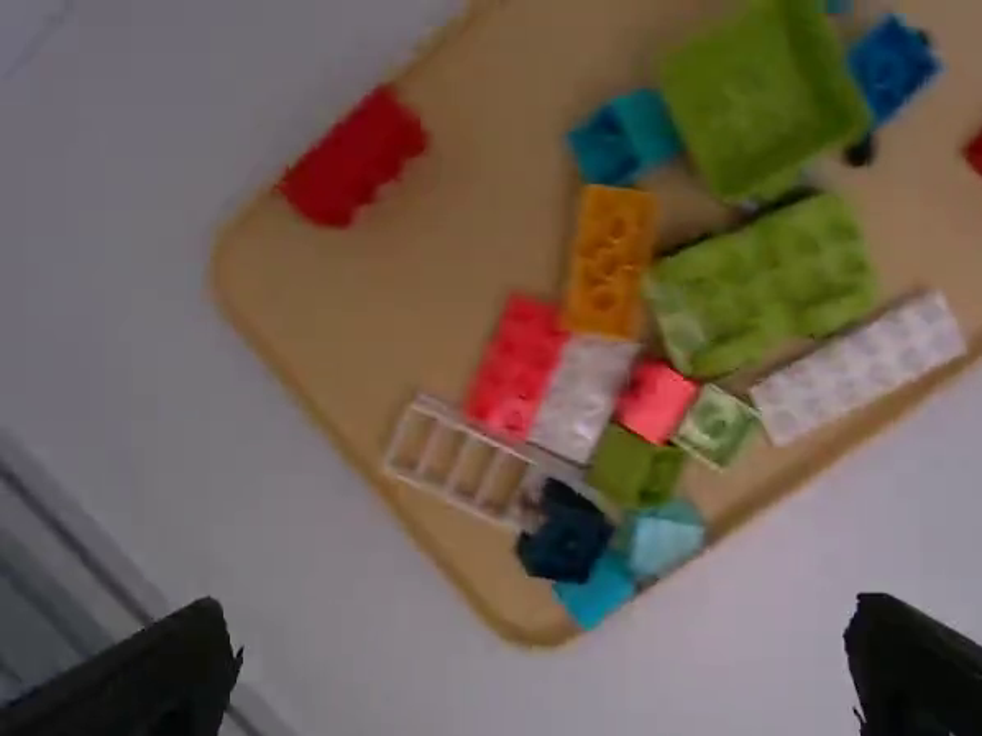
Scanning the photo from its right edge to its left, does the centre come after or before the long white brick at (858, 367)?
after

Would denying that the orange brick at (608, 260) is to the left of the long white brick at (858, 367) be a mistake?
yes

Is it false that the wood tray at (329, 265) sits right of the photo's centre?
yes

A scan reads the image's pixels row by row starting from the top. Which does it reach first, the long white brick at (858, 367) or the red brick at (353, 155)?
the red brick

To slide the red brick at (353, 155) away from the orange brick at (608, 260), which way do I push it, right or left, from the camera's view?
left

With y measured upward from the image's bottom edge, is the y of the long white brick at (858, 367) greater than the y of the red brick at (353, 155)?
no

